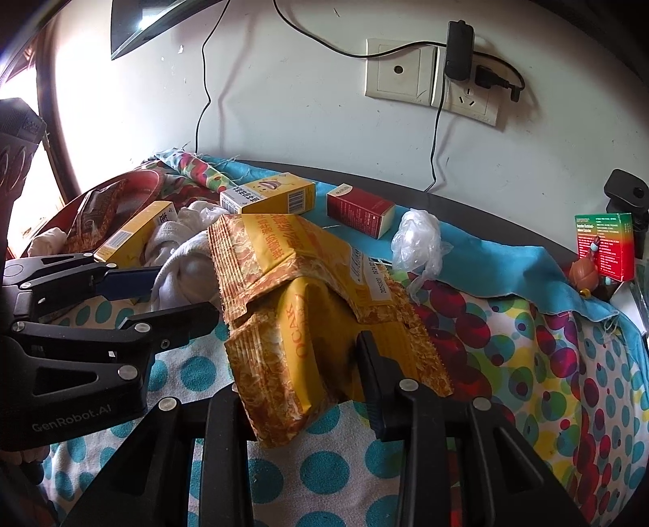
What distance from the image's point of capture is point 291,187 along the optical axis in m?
0.233

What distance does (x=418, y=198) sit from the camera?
0.296 meters

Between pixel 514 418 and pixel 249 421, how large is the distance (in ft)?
0.492

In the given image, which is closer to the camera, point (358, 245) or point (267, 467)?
point (267, 467)

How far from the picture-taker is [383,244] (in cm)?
21.8

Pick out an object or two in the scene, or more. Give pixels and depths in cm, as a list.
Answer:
- yellow-and-orange crinkled snack packet (300, 300): 8.0 cm

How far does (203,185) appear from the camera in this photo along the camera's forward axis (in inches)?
12.05

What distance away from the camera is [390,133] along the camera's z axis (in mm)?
282

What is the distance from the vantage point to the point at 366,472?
0.311ft

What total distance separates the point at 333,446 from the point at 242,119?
454 mm

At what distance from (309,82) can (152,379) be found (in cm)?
37.9

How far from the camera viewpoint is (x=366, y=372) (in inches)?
3.25

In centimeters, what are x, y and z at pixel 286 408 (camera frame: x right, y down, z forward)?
(-1.1, 4.0, 6.6)

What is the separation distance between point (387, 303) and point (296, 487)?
0.347 feet

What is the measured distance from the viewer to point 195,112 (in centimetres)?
36.8

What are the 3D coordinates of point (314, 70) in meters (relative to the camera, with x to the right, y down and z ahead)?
(-0.012, -0.280, 0.256)

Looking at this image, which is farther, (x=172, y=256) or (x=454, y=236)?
(x=454, y=236)

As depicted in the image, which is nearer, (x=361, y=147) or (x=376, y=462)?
(x=376, y=462)
